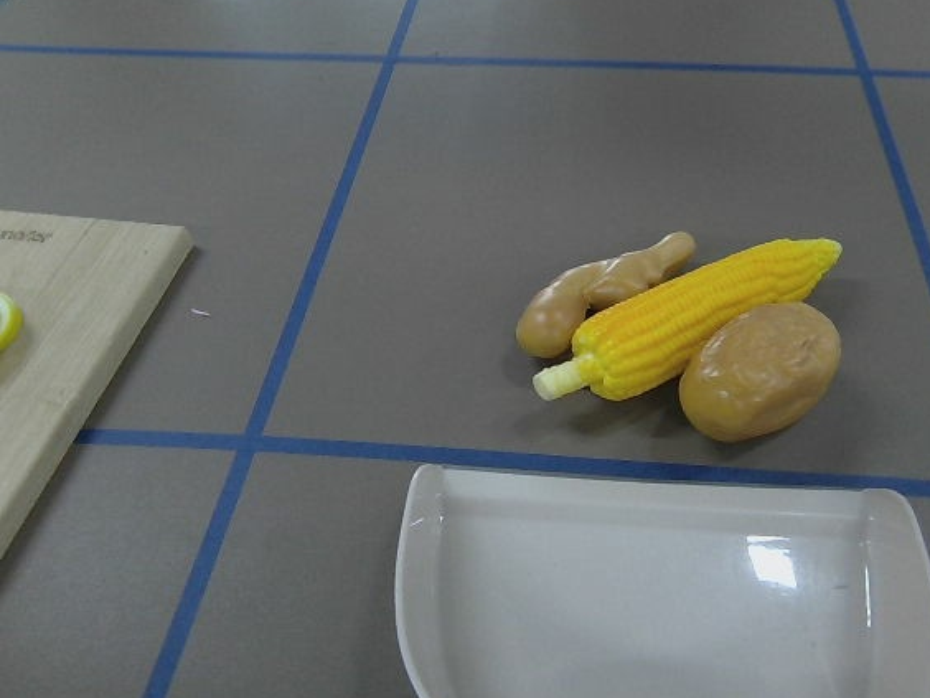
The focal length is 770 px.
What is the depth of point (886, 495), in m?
0.364
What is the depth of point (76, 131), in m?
0.601
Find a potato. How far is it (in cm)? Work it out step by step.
Location: (764, 370)
Edge pixels: (702, 431), (820, 313)
Apparent size = √((820 - 702)² + (431 - 313)²) = 167 px
Actual size ≈ 8.8 cm
Distance from the camera = focal length × actual size / apparent size = 770 × 8.8 / 167 = 40.6 cm
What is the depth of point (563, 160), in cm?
56.4
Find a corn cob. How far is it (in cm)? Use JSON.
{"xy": [635, 345], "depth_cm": 39.7}
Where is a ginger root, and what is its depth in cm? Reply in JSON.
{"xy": [596, 284], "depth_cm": 44.5}
